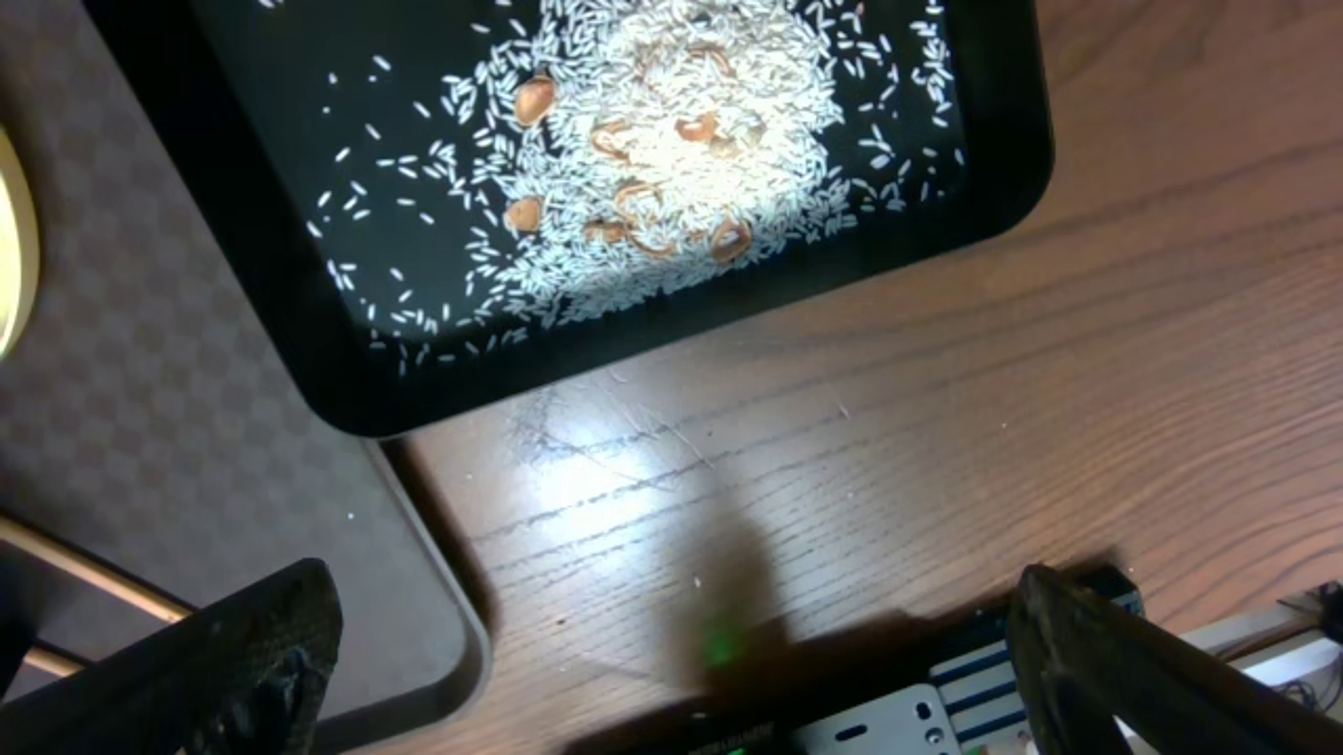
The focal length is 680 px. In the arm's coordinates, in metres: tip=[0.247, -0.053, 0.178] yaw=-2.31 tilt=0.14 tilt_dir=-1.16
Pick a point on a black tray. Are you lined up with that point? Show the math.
Black tray: at (217, 63)
Spot straight below the gripper: (641, 336)
Gap right in the image ≈ -0.149 m
Gap up in the image ≈ 0.095 m
Image right, in the arm's axes = (cos(yaw), sin(yaw)) = (cos(-2.31), sin(-2.31)) = (-0.674, -0.739)
Image up, in the arm's axes = (-sin(yaw), cos(yaw)) = (0.739, -0.674)
Move = gap right × image right + gap up × image up = -0.149 × (-0.674, -0.739) + 0.095 × (0.739, -0.674) = (0.171, 0.046) m
Goal = tip + move = (0.247, -0.053) + (0.171, 0.046) = (0.418, -0.007) m
Length of the move = √(0.171² + 0.046²) = 0.177 m
Lined up (within 0.02 m)? 0.177 ≥ 0.02, so no
